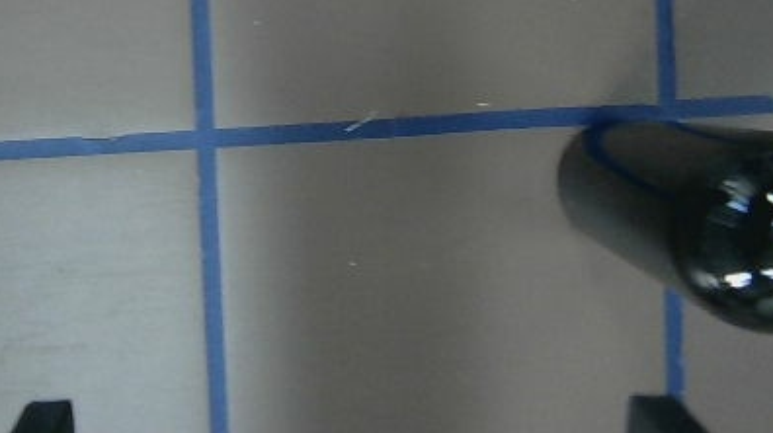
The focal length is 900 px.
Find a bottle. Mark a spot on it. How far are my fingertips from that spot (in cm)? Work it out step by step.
Where the fingertips would meet: at (344, 418), depth ≈ 16.0 cm
Bottle: at (758, 223), depth ≈ 30.5 cm
Ahead = object depth − fingertip depth = 30.5 − 16.0 = 14.5 cm
Right of the fingertips ≈ 15.1 cm
Down from the fingertips ≈ -1.3 cm
Total distance = √(ahead² + right² + down²) = √(14.5² + 15.1² + (-1.3)²) = 21.0 cm
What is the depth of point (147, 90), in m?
0.471
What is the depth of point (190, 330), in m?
0.476
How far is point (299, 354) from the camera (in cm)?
47.6
